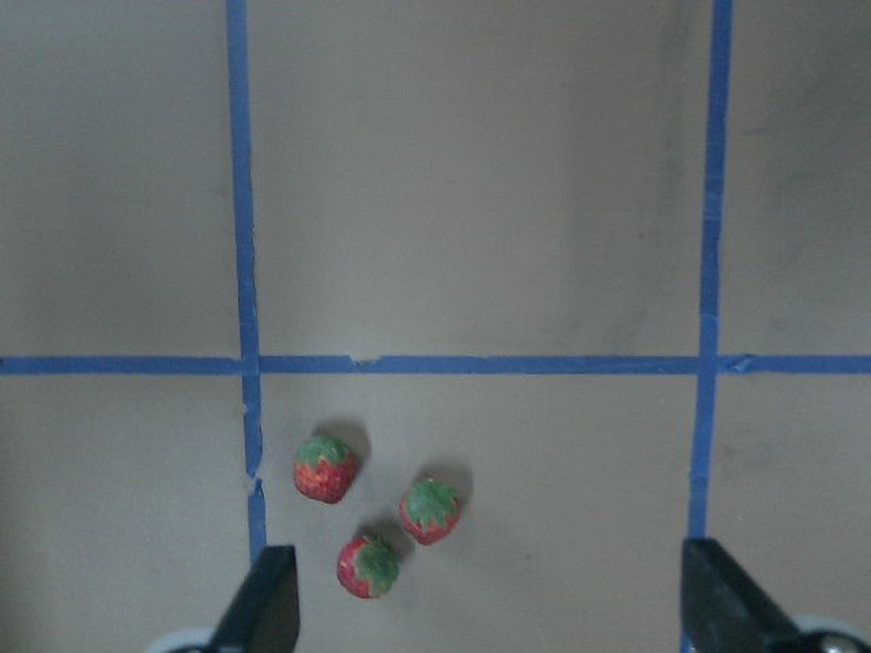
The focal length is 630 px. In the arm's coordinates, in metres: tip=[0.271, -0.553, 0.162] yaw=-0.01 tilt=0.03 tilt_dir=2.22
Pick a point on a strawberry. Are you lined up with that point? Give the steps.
Strawberry: at (324, 463)
Spot straight below the gripper: (471, 410)
Gap right in the picture ≈ -0.075 m
Gap up in the picture ≈ -0.020 m
Picture right, in the arm's axes = (cos(yaw), sin(yaw)) = (cos(-0.01), sin(-0.01)) = (1.000, -0.010)
Picture up, in the arm's axes = (-sin(yaw), cos(yaw)) = (0.010, 1.000)
Move = gap right · picture right + gap up · picture up = -0.075 · (1.000, -0.010) + (-0.020) · (0.010, 1.000) = (-0.075, -0.019) m
New position = tip + move = (0.271, -0.553) + (-0.075, -0.019) = (0.196, -0.572) m
Distance to move = √((-0.075)² + (-0.019)²) = 0.077 m
Lined up (within 0.02 m)? 0.077 ≥ 0.02, so no
